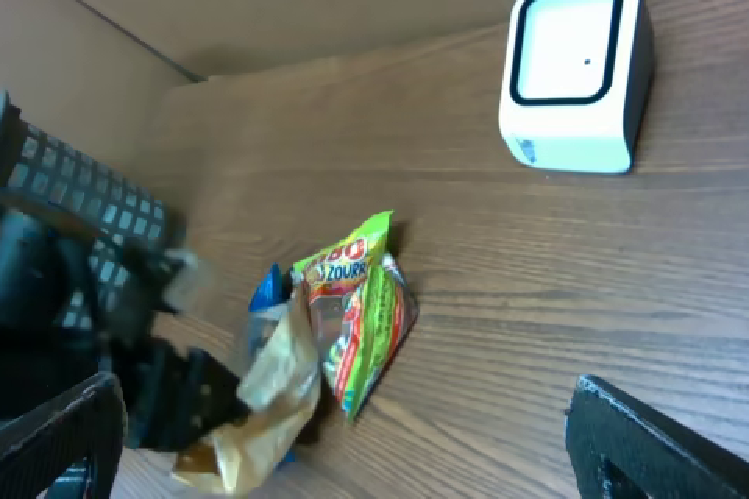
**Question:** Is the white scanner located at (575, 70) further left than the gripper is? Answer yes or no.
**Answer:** no

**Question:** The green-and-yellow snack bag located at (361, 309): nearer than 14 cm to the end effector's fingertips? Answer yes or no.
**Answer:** no

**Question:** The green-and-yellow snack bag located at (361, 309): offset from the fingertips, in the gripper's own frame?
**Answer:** right by 1 cm / down by 17 cm / forward by 28 cm

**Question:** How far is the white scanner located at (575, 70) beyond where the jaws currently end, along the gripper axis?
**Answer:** roughly 28 cm

